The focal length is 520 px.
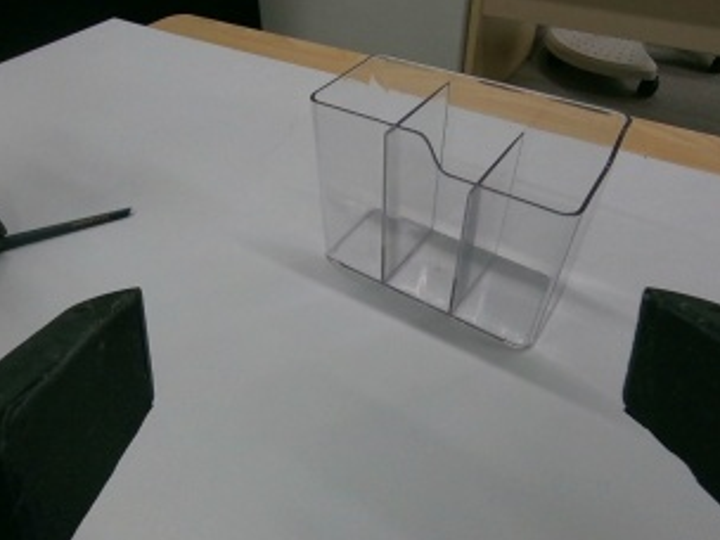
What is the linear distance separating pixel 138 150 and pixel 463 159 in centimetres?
26.1

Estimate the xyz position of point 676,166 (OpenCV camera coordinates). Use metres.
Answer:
(0.219, -0.072, 0.364)

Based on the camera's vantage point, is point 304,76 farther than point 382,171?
Yes

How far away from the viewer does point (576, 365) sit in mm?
248

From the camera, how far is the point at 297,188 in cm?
35.7

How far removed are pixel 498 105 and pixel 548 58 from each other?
1863 mm

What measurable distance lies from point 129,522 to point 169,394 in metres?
0.06

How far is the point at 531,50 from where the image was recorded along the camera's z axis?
1872 mm

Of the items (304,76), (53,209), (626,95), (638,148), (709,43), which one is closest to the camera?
(53,209)

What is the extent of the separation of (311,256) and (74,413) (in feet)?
0.80

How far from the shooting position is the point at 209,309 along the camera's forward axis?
27.8 centimetres

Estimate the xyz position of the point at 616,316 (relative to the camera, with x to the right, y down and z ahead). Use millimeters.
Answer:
(132, 24, 270)

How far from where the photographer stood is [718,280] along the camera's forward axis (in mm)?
287

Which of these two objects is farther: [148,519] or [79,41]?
[79,41]

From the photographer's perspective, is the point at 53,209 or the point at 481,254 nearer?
the point at 481,254

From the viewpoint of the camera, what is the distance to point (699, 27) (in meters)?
1.16

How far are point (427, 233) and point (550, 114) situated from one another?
77 mm

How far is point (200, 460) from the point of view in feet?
0.71

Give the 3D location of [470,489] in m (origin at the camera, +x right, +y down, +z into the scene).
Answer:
(0.044, 0.088, 0.207)

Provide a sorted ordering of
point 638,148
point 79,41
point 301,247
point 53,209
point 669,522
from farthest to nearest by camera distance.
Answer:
point 79,41 → point 638,148 → point 53,209 → point 301,247 → point 669,522

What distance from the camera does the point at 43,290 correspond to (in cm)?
29.0

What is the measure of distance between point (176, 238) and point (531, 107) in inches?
8.58

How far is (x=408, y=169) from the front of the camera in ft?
0.74
